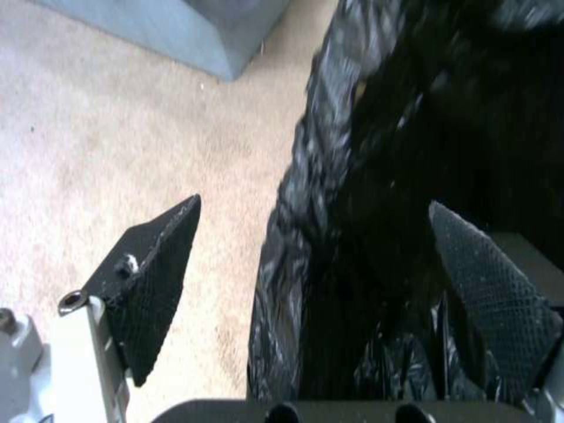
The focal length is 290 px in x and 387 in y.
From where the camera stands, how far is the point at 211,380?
325mm

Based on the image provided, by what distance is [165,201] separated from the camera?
1.456 ft

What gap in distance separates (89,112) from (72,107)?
0.048 metres

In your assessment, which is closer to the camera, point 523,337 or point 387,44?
point 523,337

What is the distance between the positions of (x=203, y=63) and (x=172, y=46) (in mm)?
73

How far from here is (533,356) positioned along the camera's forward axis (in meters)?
0.075

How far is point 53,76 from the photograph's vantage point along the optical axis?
0.643 metres

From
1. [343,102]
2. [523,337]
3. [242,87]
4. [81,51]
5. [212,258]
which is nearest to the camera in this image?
[523,337]

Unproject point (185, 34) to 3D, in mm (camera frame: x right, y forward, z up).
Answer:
(-168, 493, 234)

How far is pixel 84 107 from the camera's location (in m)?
0.577

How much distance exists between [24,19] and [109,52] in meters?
0.362

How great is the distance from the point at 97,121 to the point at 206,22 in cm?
27.6

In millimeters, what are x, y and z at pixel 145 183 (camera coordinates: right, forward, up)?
(-222, 465, 39)

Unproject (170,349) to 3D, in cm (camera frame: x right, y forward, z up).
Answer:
(-13.7, 34.8, -12.2)

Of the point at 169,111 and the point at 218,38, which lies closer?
the point at 218,38

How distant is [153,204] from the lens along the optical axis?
0.444 meters

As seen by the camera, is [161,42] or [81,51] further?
[81,51]

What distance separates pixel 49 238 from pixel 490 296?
0.569 metres

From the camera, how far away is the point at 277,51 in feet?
1.750

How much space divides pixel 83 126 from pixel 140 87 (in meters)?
0.121

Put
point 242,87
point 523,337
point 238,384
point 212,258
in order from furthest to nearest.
point 242,87
point 212,258
point 238,384
point 523,337

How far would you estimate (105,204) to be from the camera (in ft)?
1.513

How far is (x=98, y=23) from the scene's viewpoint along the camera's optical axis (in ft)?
2.150
